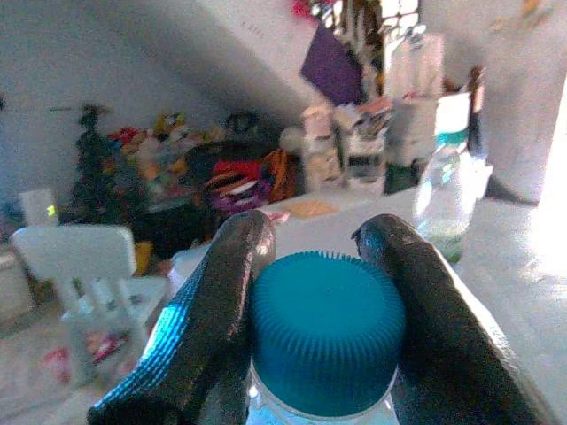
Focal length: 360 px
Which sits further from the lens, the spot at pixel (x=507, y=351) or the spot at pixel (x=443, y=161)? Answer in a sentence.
The spot at pixel (x=443, y=161) is farther.
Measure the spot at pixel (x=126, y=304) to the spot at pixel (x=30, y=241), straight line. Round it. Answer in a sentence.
That's roughly 0.33 m.
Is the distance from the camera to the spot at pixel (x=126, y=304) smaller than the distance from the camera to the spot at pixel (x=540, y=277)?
No
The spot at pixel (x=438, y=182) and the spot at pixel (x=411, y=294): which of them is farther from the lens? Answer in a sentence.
The spot at pixel (x=438, y=182) is deeper.
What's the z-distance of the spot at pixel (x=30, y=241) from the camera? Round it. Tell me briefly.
About 1.05 m.
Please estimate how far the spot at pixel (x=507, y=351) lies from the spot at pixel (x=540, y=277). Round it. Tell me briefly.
Around 0.57 m, point to point.
